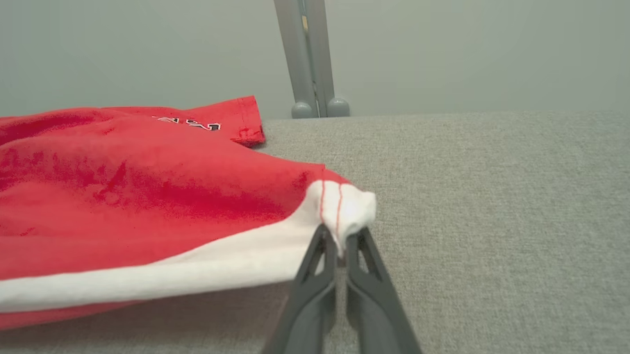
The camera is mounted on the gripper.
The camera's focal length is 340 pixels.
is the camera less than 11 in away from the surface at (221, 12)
No
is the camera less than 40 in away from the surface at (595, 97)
Yes
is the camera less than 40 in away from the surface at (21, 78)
Yes
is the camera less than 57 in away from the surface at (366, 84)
Yes
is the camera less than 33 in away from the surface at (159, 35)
Yes
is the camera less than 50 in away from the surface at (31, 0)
Yes
